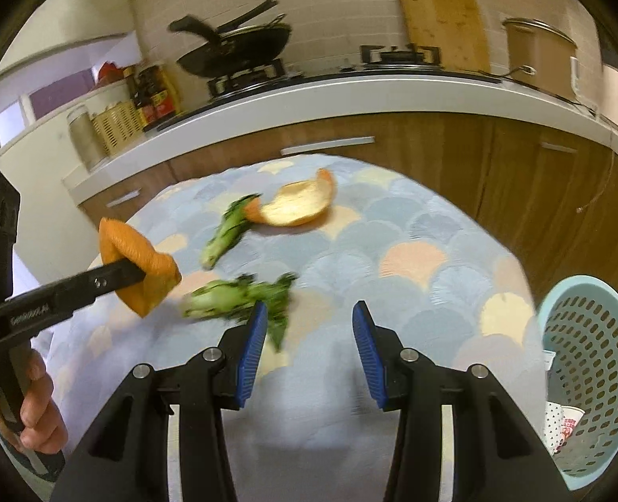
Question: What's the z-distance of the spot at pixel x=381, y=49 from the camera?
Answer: The depth is 44.8 centimeters.

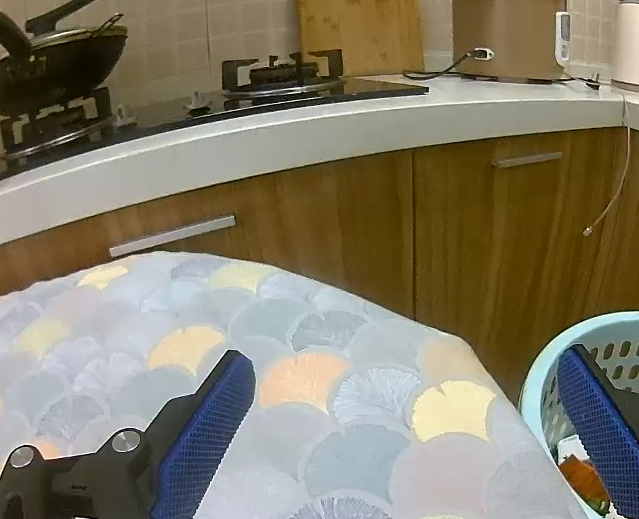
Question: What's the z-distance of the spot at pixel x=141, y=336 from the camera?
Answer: The depth is 30.1 centimeters.

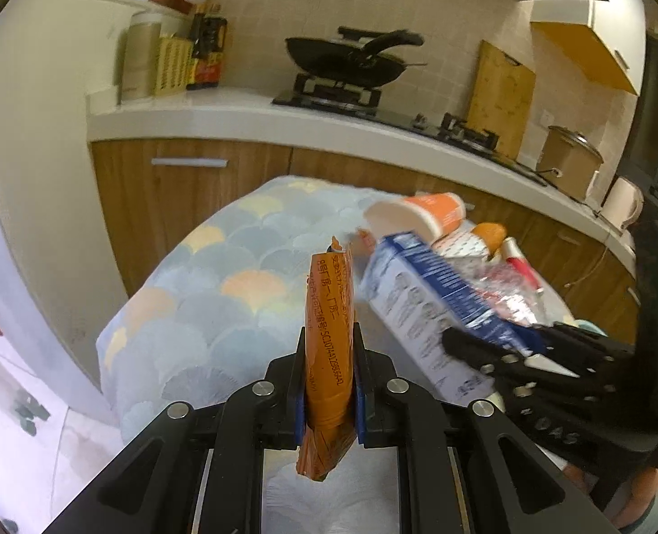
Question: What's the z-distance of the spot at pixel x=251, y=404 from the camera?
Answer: The depth is 6.8 centimeters.

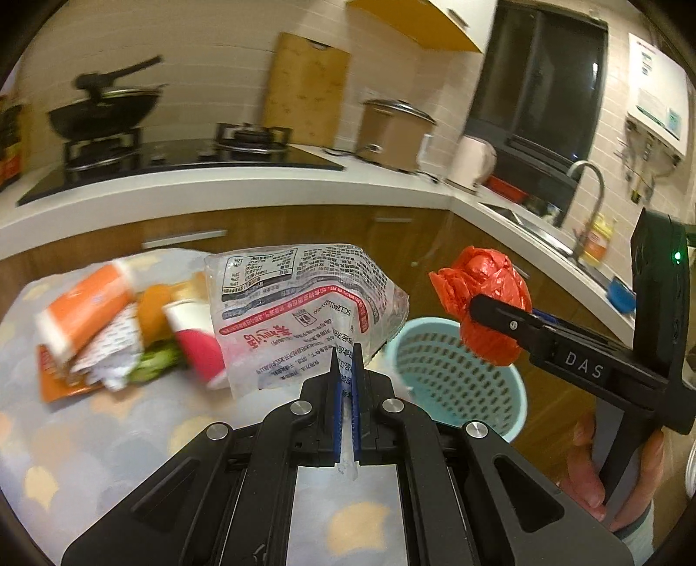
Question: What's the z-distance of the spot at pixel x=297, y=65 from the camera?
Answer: The depth is 71.0 centimeters.

